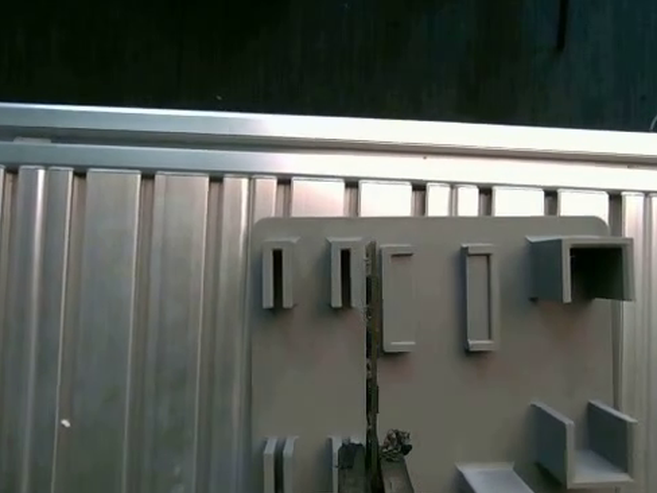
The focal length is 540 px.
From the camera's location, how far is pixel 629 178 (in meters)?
0.314

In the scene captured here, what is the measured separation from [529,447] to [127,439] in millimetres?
228

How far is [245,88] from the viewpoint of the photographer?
1.104 m

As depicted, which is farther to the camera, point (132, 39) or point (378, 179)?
point (132, 39)

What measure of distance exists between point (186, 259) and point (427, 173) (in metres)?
0.148

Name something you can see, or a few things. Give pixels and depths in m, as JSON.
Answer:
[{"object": "gray holder plate", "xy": [443, 395], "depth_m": 0.302}]

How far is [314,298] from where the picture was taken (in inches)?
11.87

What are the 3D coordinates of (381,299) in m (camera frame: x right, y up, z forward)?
(0.029, -0.029, 0.294)

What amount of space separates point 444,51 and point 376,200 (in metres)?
0.918

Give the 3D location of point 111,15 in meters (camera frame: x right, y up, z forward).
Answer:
(-0.454, 0.482, 1.106)

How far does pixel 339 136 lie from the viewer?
12.13 inches

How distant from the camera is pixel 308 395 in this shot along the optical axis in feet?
0.987

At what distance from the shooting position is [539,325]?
30.4 centimetres

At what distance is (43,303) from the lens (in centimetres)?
30.3

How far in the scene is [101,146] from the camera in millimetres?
308

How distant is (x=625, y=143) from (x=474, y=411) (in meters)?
0.181

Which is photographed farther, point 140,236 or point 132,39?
point 132,39
